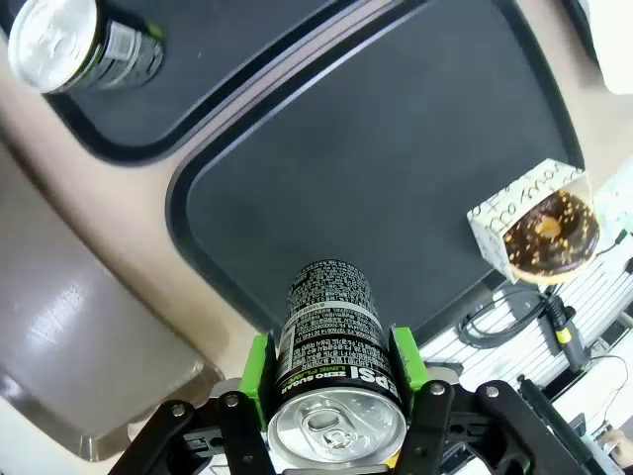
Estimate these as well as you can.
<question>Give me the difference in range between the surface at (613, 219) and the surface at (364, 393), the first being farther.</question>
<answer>15.8 inches</answer>
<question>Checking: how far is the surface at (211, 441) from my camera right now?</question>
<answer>3.7 inches</answer>
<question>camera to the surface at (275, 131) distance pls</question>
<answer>9.8 inches</answer>
